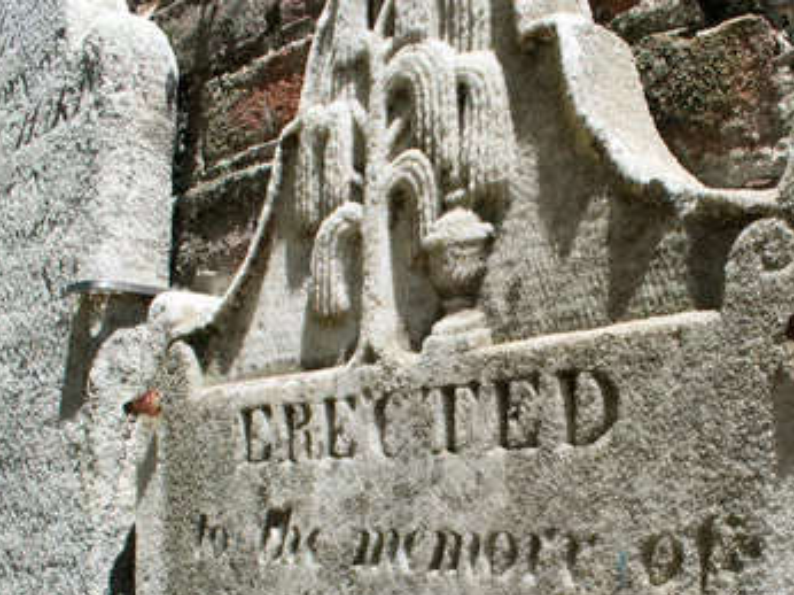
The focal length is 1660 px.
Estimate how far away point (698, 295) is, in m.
1.083
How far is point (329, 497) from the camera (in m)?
1.314
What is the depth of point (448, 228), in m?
1.228
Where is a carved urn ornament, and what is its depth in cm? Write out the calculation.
Location: (460, 276)
Endpoints: (457, 348), (460, 207)
Apparent size = √((460 - 457)² + (348 - 207)²) = 141 px
Physical size ≈ 10.4 cm
Distance = focal length × physical size / apparent size = 1660 × 10.4 / 141 = 122.4 cm
